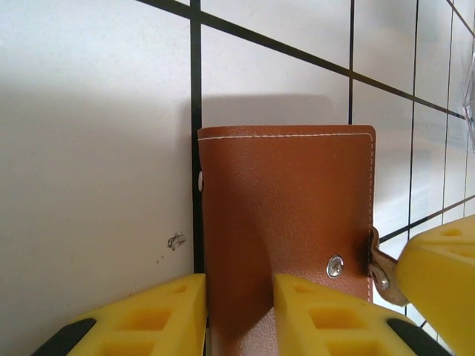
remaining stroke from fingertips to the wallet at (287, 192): 1.4 cm
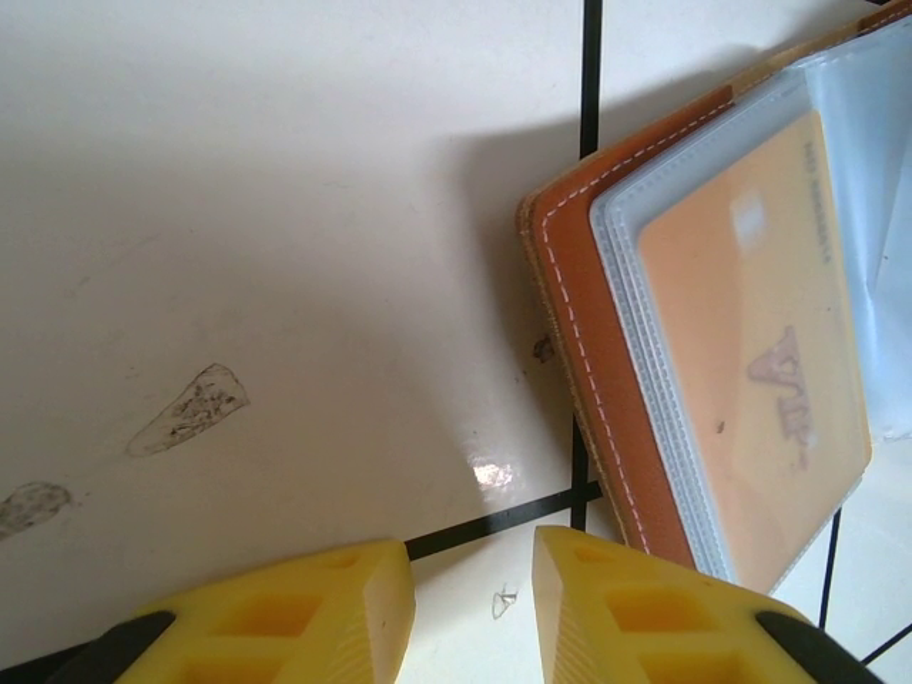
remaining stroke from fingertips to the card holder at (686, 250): 1.8 cm
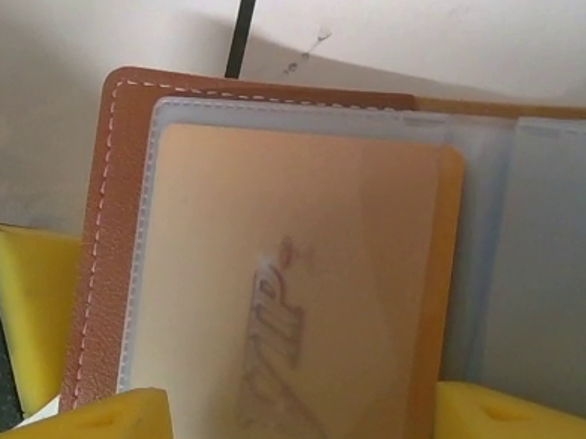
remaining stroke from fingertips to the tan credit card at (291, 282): 1.2 cm
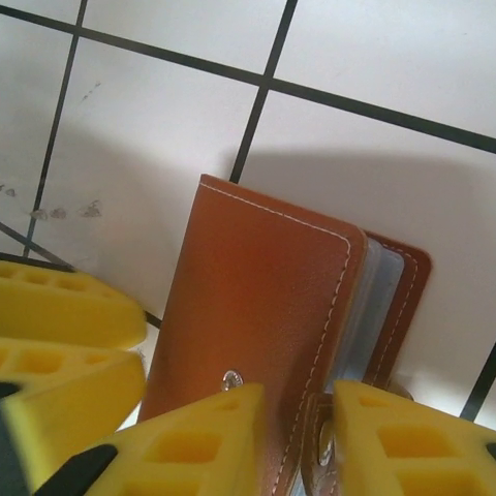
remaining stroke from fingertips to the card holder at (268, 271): 3.4 cm
